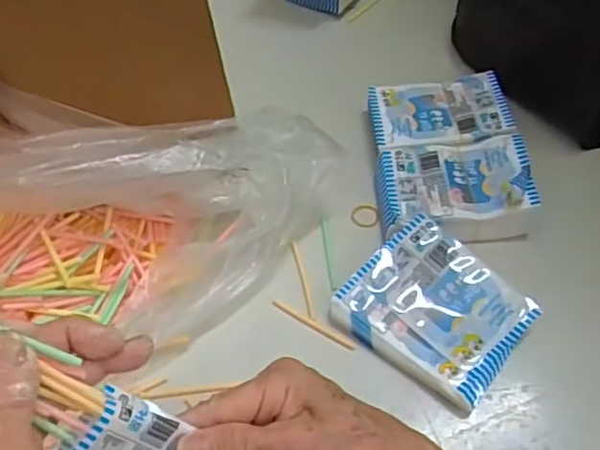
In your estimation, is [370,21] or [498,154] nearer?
[498,154]

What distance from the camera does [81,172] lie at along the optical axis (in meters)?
0.342

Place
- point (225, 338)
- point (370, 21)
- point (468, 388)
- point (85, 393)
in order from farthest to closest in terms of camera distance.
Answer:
point (370, 21), point (225, 338), point (468, 388), point (85, 393)

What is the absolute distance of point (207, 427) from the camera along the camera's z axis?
0.302m

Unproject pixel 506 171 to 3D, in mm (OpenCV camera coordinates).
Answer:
(148, -38, 440)

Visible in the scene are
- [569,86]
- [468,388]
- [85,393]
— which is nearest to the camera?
[85,393]

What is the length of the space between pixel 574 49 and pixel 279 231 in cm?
25.5

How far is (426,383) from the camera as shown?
382 mm

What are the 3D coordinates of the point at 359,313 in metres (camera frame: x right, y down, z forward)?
(0.040, 0.059, 0.409)

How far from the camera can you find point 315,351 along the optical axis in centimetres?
41.2

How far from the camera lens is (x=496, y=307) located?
0.399 meters

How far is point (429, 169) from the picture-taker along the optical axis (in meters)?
0.453

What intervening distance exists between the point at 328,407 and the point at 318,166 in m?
0.187

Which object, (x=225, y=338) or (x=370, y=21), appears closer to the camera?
(x=225, y=338)

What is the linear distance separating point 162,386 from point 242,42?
344mm

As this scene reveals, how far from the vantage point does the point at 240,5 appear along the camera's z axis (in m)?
0.616

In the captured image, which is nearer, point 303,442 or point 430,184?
point 303,442

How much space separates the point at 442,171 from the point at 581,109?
118mm

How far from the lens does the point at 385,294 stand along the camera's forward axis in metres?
0.412

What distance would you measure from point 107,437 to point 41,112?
8.27 inches

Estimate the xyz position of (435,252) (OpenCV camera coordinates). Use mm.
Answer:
(93, 19, 421)

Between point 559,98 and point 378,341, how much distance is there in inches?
9.35

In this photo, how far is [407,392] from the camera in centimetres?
38.7
